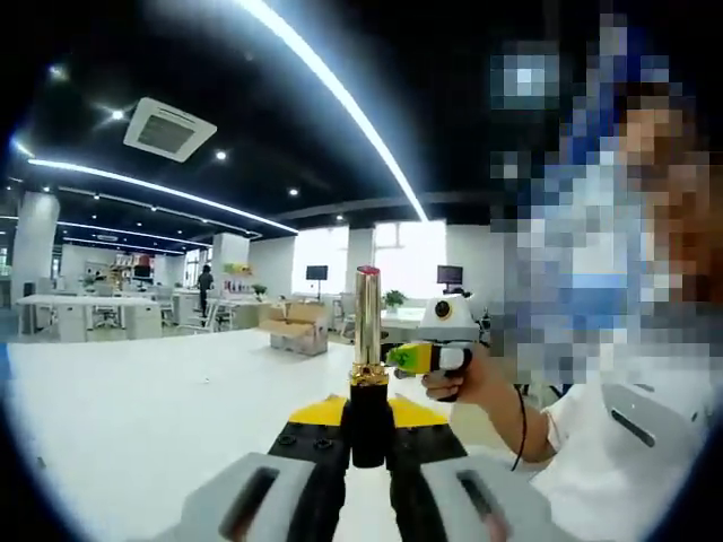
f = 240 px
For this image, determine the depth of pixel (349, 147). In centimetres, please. 286.5
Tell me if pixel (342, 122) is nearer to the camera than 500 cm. yes
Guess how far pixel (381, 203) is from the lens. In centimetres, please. 450.4
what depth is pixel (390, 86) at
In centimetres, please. 172.4
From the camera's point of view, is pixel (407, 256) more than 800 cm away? no
